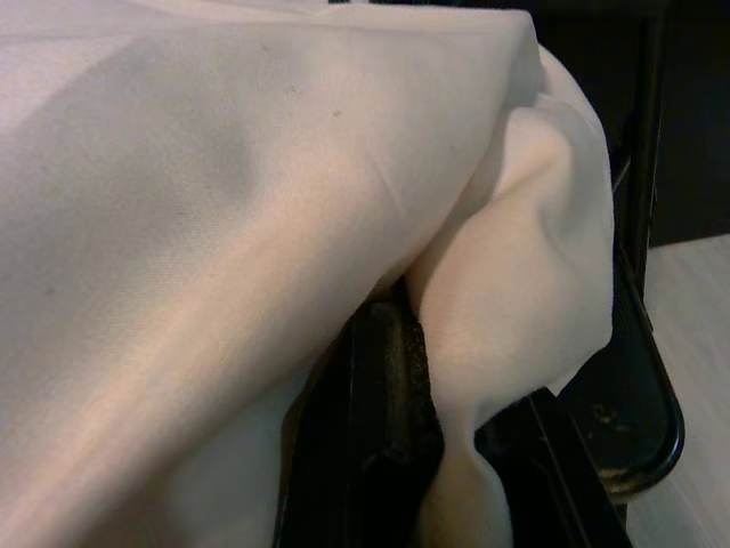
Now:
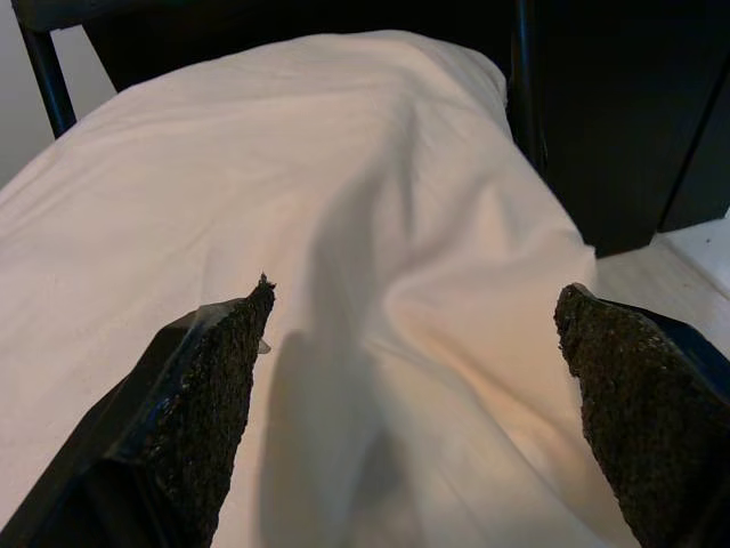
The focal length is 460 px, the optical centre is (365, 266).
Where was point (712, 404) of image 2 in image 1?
on the gripper
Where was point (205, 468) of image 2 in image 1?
on the gripper
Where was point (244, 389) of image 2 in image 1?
on the gripper
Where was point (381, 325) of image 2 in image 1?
hidden
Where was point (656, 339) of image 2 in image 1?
on the gripper
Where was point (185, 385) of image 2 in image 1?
on the gripper
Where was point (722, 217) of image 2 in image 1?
out of view
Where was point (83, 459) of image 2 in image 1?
on the gripper
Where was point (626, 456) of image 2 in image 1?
on the gripper
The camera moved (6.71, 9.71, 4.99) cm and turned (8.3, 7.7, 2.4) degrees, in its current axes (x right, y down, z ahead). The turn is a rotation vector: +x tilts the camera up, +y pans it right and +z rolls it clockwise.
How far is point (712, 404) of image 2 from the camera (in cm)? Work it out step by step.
Match in image 1: it moves with the camera, so can't triangulate
Depth by eye: about 6.1 cm
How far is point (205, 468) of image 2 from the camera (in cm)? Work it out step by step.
Match in image 1: it moves with the camera, so can't triangulate
Depth by eye: about 7.4 cm
